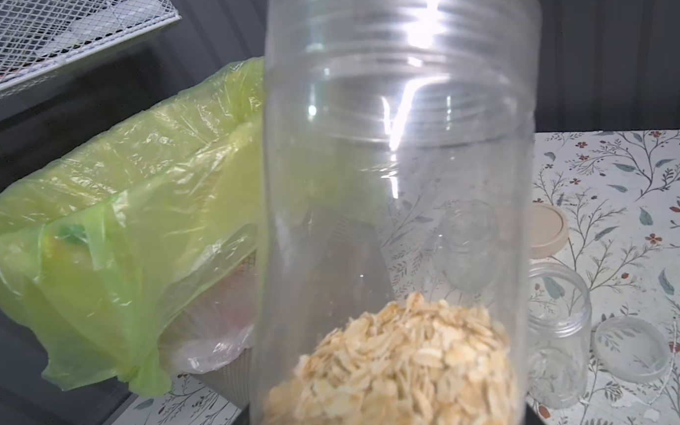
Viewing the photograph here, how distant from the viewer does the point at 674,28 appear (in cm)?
40.2

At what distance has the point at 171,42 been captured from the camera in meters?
0.53

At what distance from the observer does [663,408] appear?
0.23 metres

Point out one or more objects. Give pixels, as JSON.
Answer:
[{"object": "oatmeal", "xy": [398, 397]}]

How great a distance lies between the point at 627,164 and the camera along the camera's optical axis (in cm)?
42.3

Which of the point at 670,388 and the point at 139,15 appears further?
the point at 139,15

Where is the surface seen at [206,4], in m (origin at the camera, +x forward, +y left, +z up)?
(0.549, 0.197, 0.297)

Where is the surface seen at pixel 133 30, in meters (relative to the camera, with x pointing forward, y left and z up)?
(0.382, 0.209, 0.176)

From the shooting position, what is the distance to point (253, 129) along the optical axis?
0.20 metres

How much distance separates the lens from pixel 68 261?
18.4 centimetres

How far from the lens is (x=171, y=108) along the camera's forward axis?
0.39 m

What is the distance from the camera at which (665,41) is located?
416mm

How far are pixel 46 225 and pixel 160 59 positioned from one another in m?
0.41

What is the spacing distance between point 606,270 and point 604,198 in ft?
0.40

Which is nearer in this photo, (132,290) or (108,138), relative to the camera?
(132,290)

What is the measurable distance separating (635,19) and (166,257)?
628mm

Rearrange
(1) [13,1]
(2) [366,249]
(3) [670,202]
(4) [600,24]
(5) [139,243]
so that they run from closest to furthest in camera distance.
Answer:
(2) [366,249]
(5) [139,243]
(3) [670,202]
(1) [13,1]
(4) [600,24]

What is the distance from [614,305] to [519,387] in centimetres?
34.0
